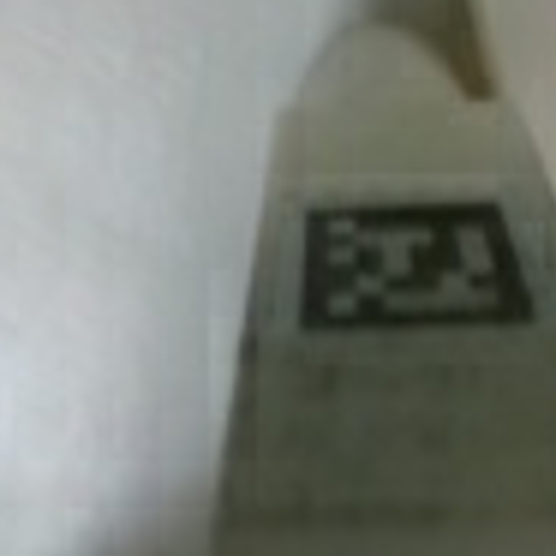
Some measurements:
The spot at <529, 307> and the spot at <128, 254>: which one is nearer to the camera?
The spot at <529, 307> is closest.
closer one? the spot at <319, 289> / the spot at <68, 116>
That would be the spot at <319, 289>.
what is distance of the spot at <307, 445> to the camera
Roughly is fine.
0.06 m.
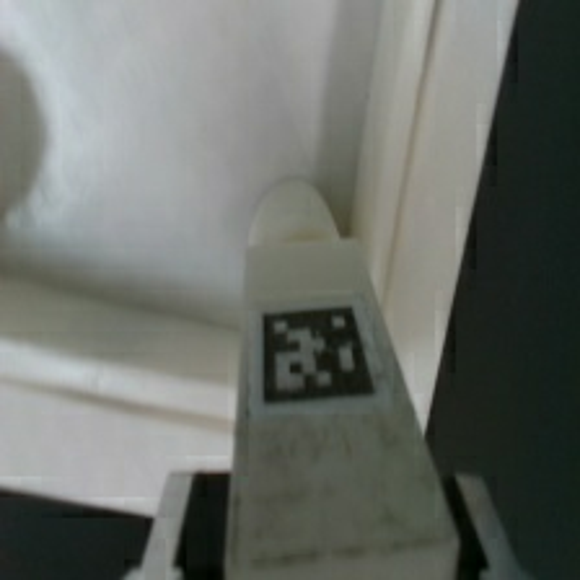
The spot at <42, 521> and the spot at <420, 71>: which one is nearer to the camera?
The spot at <420, 71> is closest.
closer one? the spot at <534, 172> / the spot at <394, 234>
That would be the spot at <394, 234>.
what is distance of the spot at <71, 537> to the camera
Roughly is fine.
0.17 m.
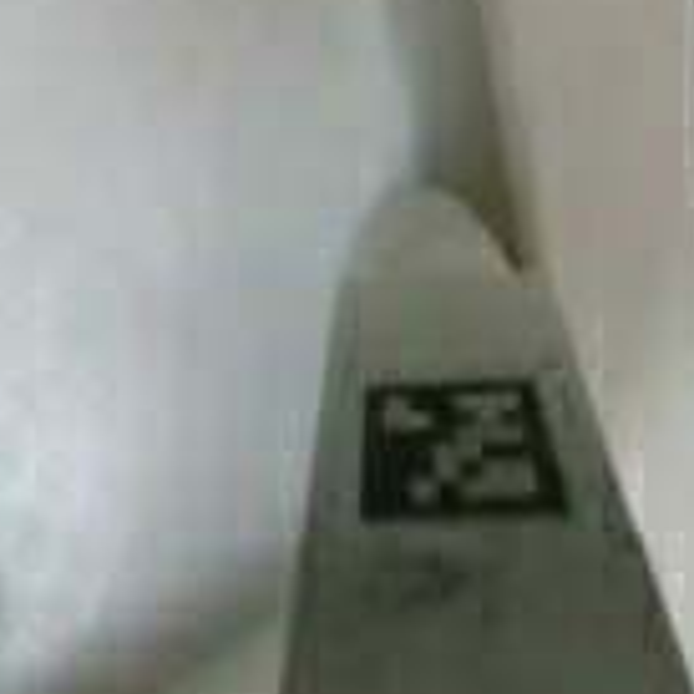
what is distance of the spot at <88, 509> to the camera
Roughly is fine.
0.15 m.
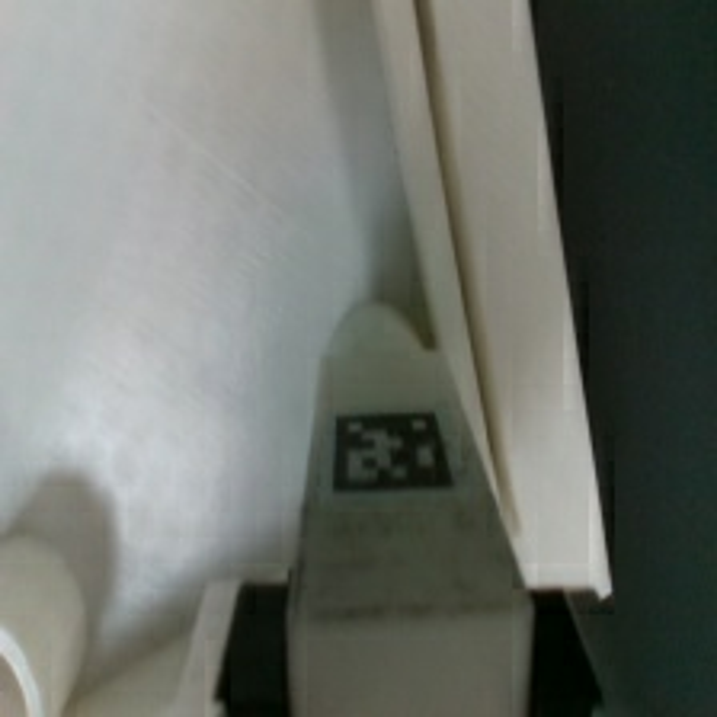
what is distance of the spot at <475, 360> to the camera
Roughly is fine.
0.12 m.
